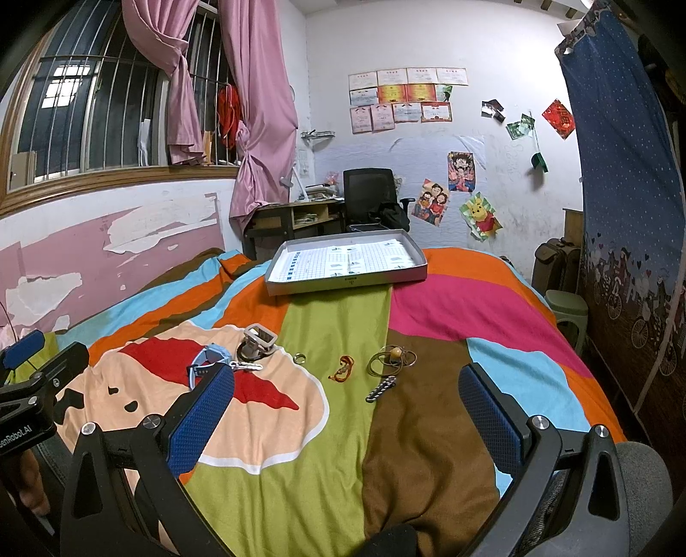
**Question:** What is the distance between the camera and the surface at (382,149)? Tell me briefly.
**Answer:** Seen from the camera, the surface at (382,149) lies at a depth of 220.6 cm.

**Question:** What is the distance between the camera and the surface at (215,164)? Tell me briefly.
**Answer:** Seen from the camera, the surface at (215,164) lies at a depth of 132.5 cm.

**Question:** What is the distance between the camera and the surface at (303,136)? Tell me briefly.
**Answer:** Seen from the camera, the surface at (303,136) lies at a depth of 221.4 cm.

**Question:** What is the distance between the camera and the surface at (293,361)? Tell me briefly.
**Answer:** Seen from the camera, the surface at (293,361) lies at a depth of 43.5 cm.

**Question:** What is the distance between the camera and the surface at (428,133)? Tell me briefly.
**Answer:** Seen from the camera, the surface at (428,133) lies at a depth of 201.4 cm.

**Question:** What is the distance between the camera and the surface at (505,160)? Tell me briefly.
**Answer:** Seen from the camera, the surface at (505,160) lies at a depth of 183.8 cm.

